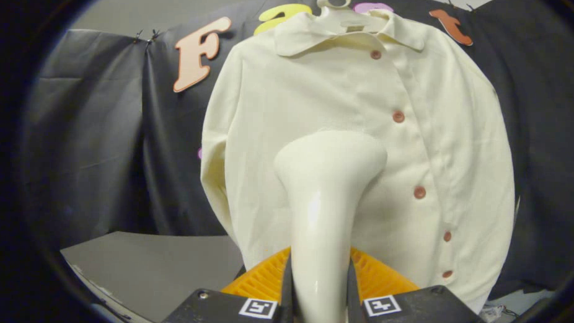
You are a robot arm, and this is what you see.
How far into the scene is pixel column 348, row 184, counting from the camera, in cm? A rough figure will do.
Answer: Looks like 13 centimeters.
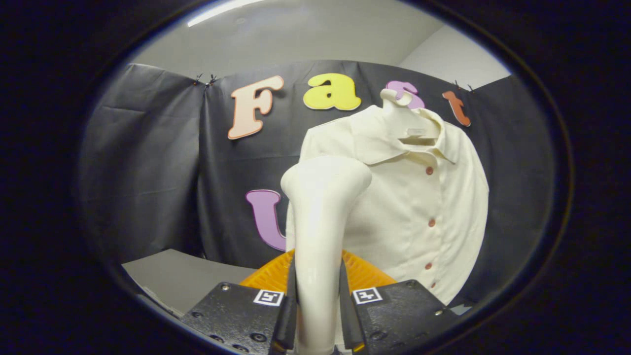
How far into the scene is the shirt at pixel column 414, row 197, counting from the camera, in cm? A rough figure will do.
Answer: Looks like 22 centimeters.
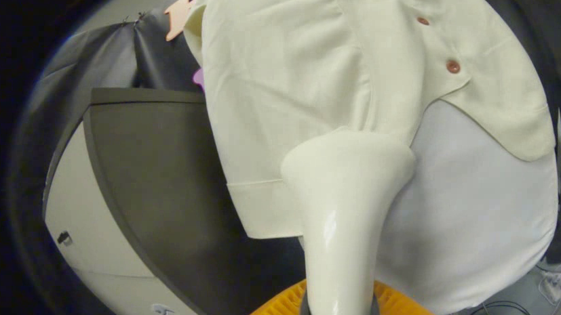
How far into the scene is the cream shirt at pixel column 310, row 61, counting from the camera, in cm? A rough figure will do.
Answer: Looks like 20 centimeters.
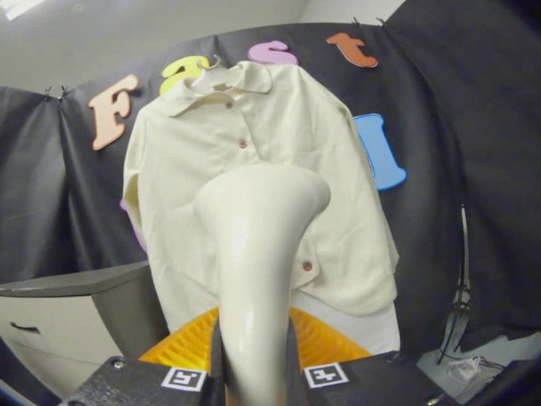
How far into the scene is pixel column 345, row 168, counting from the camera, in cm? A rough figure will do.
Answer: Looks like 40 centimeters.
